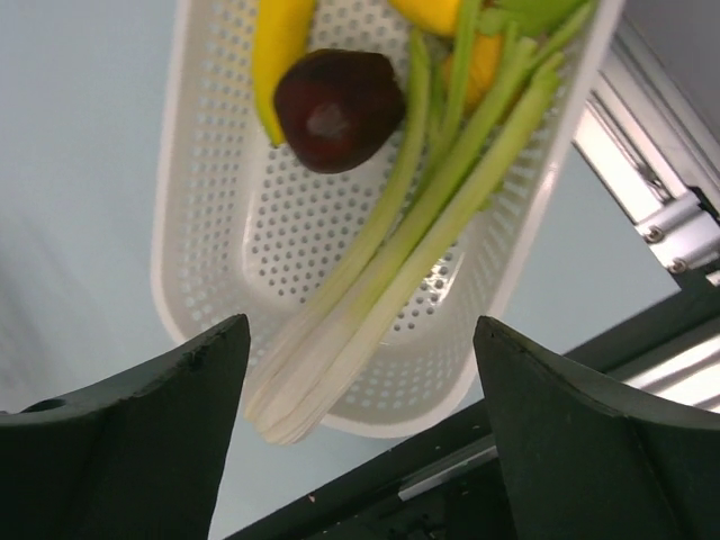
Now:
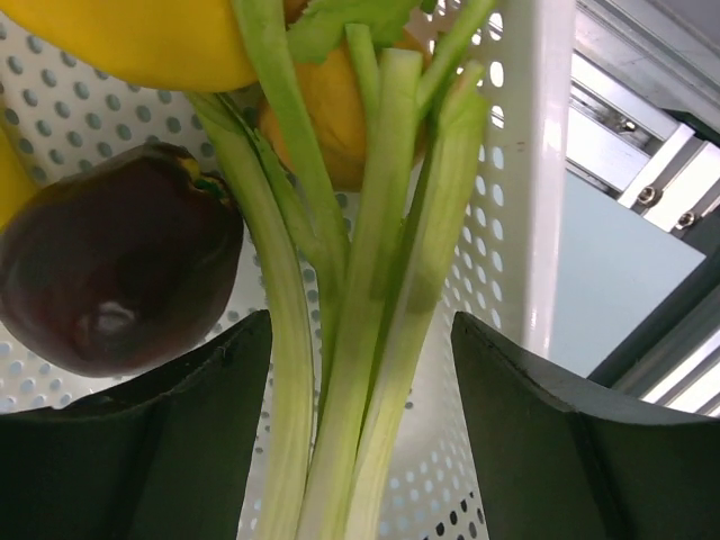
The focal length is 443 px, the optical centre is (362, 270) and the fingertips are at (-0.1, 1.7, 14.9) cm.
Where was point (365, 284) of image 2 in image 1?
[458, 152]
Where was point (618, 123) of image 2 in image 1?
[649, 177]
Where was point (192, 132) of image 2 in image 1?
[401, 51]
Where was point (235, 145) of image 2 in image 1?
[422, 65]
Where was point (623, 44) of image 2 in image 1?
[673, 135]
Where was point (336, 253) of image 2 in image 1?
[445, 146]
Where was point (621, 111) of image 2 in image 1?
[654, 170]
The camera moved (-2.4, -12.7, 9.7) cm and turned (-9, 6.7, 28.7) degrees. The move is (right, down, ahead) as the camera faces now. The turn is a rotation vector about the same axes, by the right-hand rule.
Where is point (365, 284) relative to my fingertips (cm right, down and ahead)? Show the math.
In image 1: (458, 152)
Lens distortion: small
With the camera's turn undone = (458, 152) rotated by (9, -6.7, -28.7) degrees = (322, 57)
Disparity in y = 57 - 284 = -227 px
Pixels from centre = 57 - 270 = -213 px
Depth = (focal length * move down - pixels from centre * move ahead) / disparity = (443 * (-12.7) - (-213) * 9.7) / (-227) = (-5626.1 - (-2066.1)) / (-227) = -3560 / (-227) = 15.7 cm
Right of the camera = (x - centre x) * depth / focal length = (365 - 362) * 15.7 / 443 = 0.1 cm
Down from the camera = (y - centre y) * depth / focal length = (284 - 270) * 15.7 / 443 = 0.5 cm
Offset = (right, down, depth) - fingertips = (0.1, 0.5, 15.7) - (-0.1, 1.7, 14.9) = (0.2, -1.2, 0.8) cm
Between the fingers? maybe
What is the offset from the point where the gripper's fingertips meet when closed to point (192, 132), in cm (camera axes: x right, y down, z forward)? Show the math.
In image 1: (401, 51)
Lens distortion: small
With the camera's turn undone = (401, 51) rotated by (9, -6.7, -28.7) degrees = (212, -21)
Disparity in y = -21 - 132 = -153 px
Pixels from centre = -21 - 270 = -291 px
Depth = (focal length * move down - pixels from centre * move ahead) / disparity = (443 * (-12.7) - (-291) * 9.7) / (-153) = (-5626.1 - (-2822.7)) / (-153) = -2803.4 / (-153) = 18.3 cm
Right of the camera = (x - centre x) * depth / focal length = (192 - 362) * 18.3 / 443 = -7.0 cm
Down from the camera = (y - centre y) * depth / focal length = (132 - 270) * 18.3 / 443 = -5.7 cm
Offset = (right, down, depth) - fingertips = (-7.0, -5.7, 18.3) - (-0.1, 1.7, 14.9) = (-6.9, -7.4, 3.4) cm
Between the fingers? no
